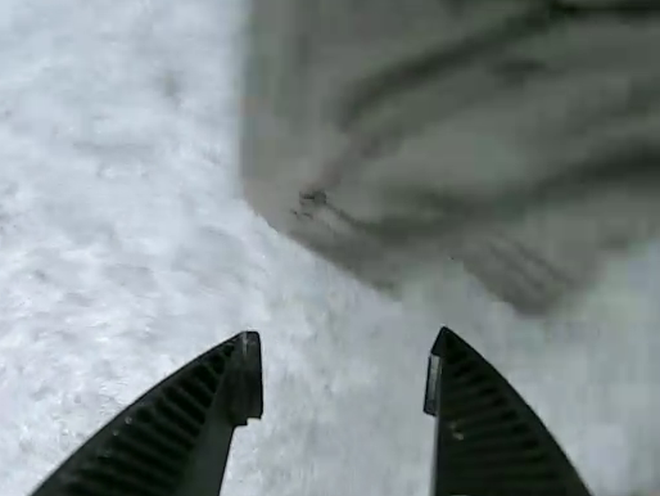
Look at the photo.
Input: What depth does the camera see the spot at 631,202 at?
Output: Around 22.2cm.
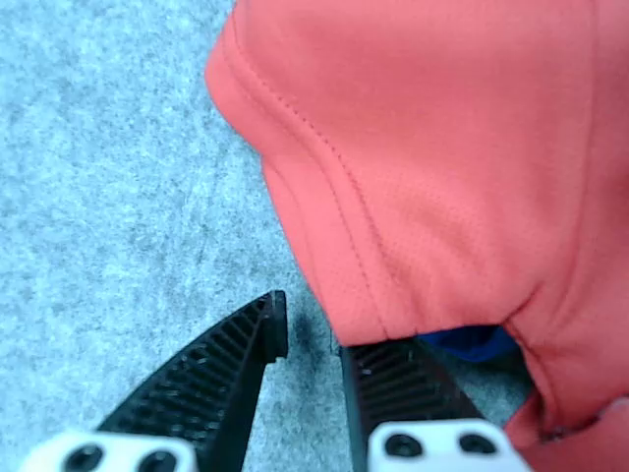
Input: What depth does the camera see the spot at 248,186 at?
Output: Around 13.8cm.
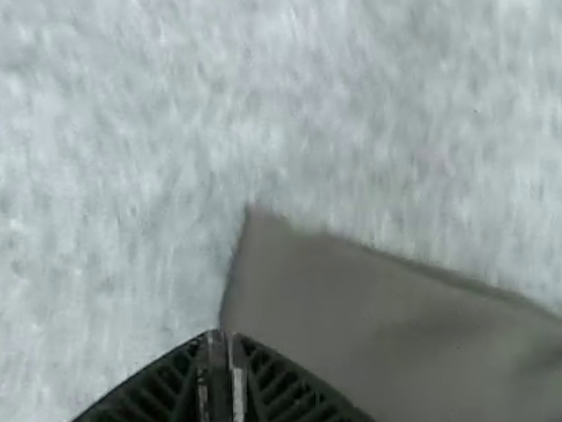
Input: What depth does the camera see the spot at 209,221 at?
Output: Around 17.3cm.
